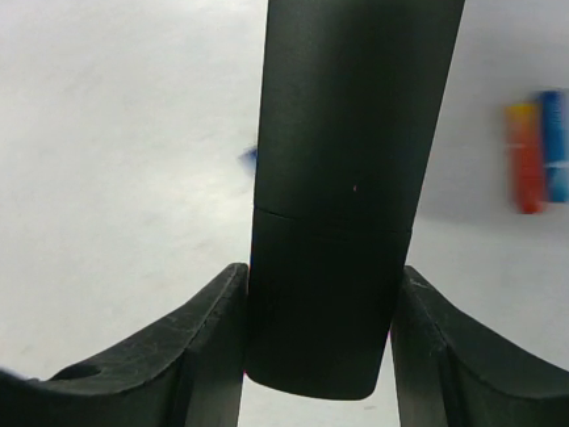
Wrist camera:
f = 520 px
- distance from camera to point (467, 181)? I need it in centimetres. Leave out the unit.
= 20.3
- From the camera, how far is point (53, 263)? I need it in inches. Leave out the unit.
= 10.5
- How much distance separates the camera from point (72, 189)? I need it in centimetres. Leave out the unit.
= 24.9
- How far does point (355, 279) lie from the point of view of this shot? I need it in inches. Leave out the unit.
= 4.8
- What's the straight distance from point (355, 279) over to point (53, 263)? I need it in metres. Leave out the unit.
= 0.194
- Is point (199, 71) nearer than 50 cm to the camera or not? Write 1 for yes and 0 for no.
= 1
